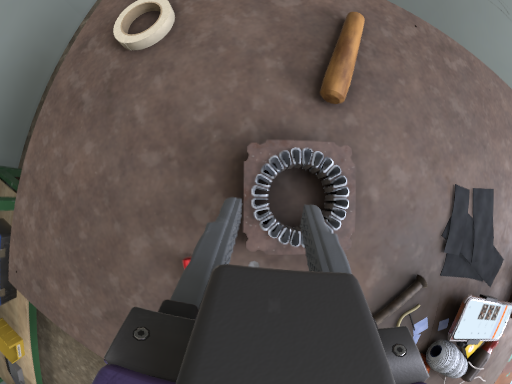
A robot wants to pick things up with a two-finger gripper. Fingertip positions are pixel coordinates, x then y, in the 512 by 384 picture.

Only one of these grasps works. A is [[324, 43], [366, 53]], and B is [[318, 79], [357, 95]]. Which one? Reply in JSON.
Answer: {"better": "A", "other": "off_balance"}

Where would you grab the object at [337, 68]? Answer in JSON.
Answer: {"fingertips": [[325, 48], [361, 63]]}

